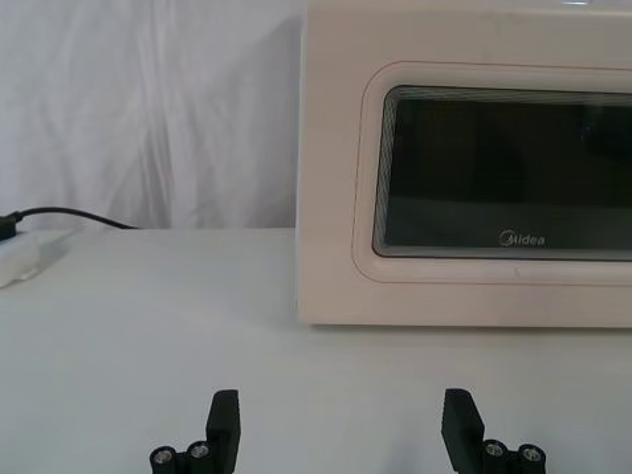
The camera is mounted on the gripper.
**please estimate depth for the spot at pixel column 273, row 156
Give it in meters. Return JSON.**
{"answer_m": 0.661}

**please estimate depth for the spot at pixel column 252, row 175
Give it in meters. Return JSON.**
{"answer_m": 0.668}

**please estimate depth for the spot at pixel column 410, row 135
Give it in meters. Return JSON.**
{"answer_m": 0.356}

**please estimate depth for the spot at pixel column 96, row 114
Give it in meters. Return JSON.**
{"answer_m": 0.623}

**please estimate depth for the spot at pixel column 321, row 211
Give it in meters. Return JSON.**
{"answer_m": 0.371}

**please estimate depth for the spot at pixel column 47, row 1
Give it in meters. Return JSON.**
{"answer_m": 0.574}

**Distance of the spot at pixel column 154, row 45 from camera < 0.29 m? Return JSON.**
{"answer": false}

